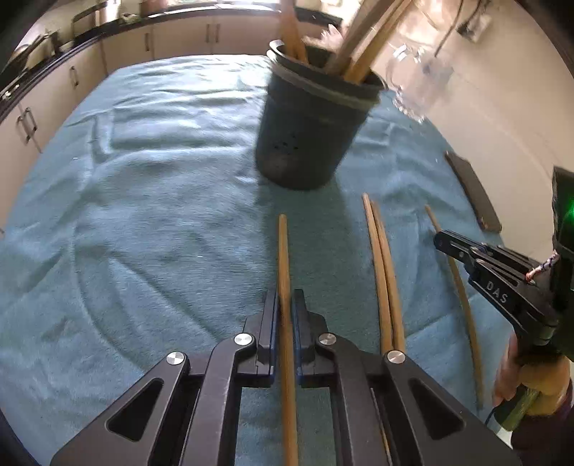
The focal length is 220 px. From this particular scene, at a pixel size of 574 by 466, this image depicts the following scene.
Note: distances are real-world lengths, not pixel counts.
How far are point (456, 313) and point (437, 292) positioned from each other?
0.113 ft

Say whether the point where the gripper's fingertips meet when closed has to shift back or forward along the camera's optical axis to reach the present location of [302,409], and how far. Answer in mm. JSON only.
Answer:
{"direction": "back", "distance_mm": 29}

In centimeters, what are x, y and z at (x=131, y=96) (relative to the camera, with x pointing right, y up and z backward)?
(-21.9, 20.3, -20.5)

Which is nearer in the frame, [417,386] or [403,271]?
[417,386]

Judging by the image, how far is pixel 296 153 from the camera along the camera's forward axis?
0.14 meters

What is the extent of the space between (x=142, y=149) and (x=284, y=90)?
0.479 ft

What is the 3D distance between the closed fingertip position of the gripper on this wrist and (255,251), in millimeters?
36

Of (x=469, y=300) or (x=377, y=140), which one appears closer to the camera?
(x=469, y=300)

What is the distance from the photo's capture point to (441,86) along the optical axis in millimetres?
269

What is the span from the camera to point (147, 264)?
12.2 centimetres

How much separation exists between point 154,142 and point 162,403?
211mm

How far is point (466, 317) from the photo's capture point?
153 millimetres

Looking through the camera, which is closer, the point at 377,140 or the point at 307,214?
the point at 307,214

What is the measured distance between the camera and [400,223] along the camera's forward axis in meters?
0.19

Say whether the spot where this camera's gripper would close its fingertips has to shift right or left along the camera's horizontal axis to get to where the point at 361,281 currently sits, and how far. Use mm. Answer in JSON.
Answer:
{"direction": "right", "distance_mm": 55}

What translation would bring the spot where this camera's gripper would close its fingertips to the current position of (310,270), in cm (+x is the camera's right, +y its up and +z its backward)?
(1.7, 1.4, -1.6)

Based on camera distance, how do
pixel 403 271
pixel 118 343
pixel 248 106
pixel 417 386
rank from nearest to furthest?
pixel 417 386
pixel 118 343
pixel 403 271
pixel 248 106

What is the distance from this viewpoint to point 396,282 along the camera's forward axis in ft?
0.51

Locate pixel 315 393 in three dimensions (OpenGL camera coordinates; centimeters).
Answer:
(1.8, -9.3, -10.8)

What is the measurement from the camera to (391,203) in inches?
7.74

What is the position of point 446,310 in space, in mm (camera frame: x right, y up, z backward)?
(146, -66, -154)

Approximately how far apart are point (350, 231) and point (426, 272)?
83 millimetres

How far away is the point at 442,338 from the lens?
140 mm

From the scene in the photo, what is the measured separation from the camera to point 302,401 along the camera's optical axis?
10.4 cm

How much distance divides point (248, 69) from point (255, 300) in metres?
0.36

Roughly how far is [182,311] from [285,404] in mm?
81

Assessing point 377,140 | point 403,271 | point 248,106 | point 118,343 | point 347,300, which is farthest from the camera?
point 377,140
